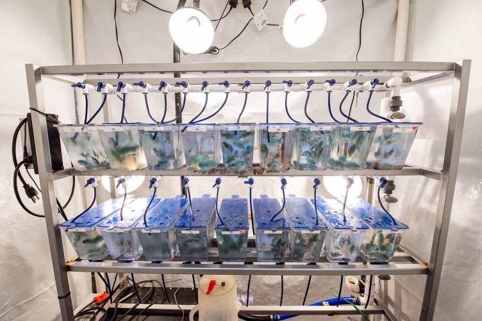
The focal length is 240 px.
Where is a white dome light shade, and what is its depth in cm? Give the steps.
Position in the image: (191, 30)
Opposite edges: (175, 11), (207, 49)
Span in pixels = √((207 − 175)² + (49 − 11)²) = 50 px
Actual span ≈ 19.7 cm
Distance from the camera = focal length × actual span / span in pixels = 240 × 19.7 / 50 = 94.6 cm
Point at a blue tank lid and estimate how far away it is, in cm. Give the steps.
Position in the image: (96, 214)
Opposite edges: (61, 227), (132, 198)
Span in pixels = √((132 − 61)² + (227 − 198)²) = 77 px
Actual span ≈ 31.6 cm
Distance from the camera = focal length × actual span / span in pixels = 240 × 31.6 / 77 = 98.5 cm
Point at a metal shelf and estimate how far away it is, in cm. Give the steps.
Position in the image: (261, 173)
Opposite edges: (53, 176), (441, 173)
Span in pixels = √((441 − 53)² + (176 − 173)²) = 388 px
Actual span ≈ 143.3 cm
Distance from the camera = focal length × actual span / span in pixels = 240 × 143.3 / 388 = 88.6 cm
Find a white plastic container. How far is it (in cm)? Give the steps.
Position in the image: (125, 230)
Opposite edges: (113, 258), (140, 198)
Span in pixels = √((140 − 113)² + (258 − 198)²) = 66 px
Actual span ≈ 25.7 cm
Distance from the camera = focal length × actual span / span in pixels = 240 × 25.7 / 66 = 93.5 cm
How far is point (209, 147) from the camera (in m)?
0.880
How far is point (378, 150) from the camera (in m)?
0.879
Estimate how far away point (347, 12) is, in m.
1.260
